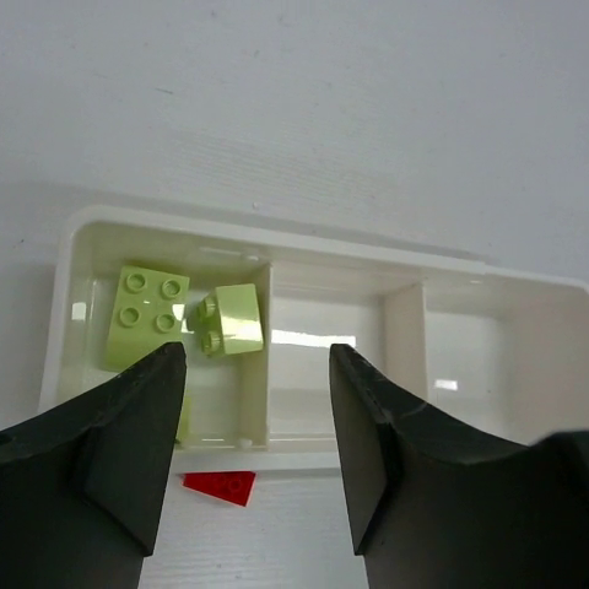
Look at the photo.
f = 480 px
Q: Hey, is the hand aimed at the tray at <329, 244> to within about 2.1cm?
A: No.
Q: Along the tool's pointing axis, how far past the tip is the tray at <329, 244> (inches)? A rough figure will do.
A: 3in.
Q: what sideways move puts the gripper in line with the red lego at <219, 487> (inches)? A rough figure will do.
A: Left 1in.
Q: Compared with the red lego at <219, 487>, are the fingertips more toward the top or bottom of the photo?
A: Top.
